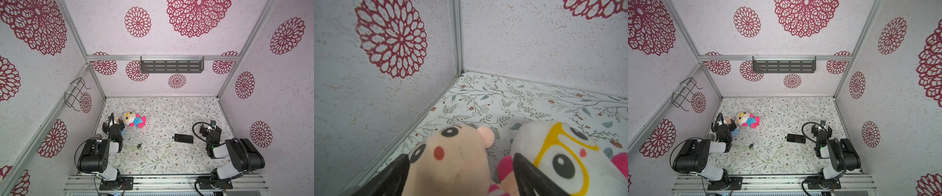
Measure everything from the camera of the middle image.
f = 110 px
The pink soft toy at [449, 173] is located 2.3 cm from the end effector's fingertips.
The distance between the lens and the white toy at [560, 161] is 11.4 cm.
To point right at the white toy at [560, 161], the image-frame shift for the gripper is down.
